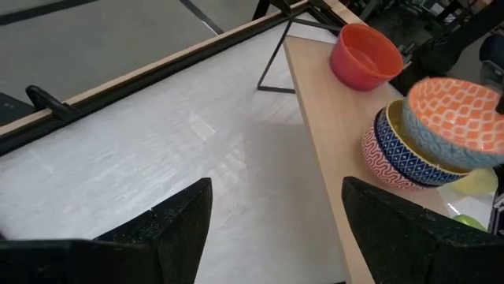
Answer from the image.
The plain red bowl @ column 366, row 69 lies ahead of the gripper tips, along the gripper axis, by 30 cm.
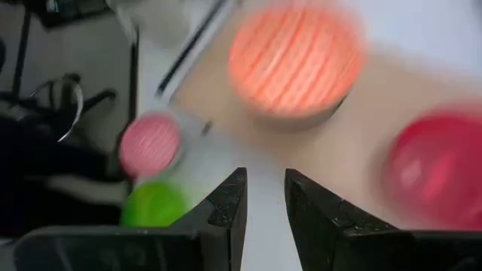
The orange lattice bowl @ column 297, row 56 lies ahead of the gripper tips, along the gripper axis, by 12 cm.
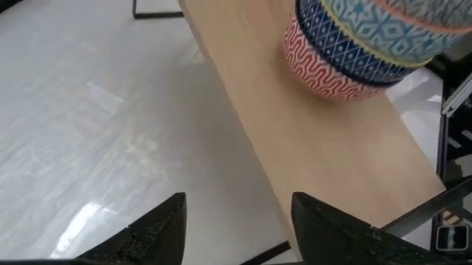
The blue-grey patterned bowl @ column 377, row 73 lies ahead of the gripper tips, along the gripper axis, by 12 cm.
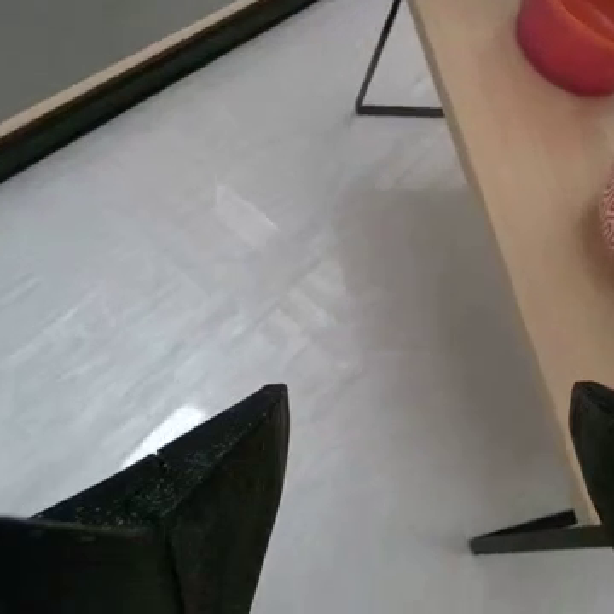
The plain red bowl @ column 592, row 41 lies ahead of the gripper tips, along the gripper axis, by 30 cm.
